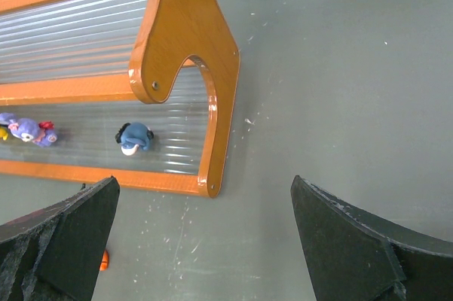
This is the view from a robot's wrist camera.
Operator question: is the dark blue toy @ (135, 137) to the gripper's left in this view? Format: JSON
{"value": true}
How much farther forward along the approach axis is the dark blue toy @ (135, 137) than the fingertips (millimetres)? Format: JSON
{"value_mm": 145}
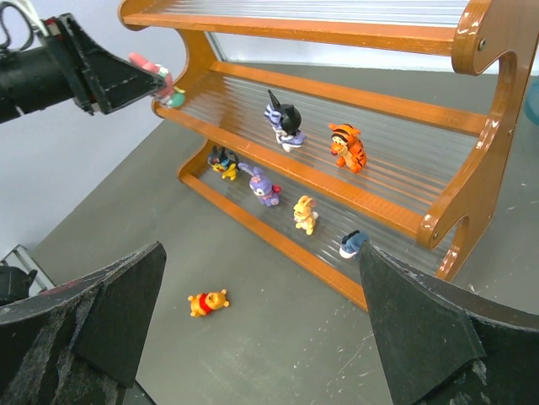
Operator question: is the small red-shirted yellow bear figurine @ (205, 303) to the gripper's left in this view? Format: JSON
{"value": true}
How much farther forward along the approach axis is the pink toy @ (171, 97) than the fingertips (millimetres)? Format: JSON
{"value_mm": 308}
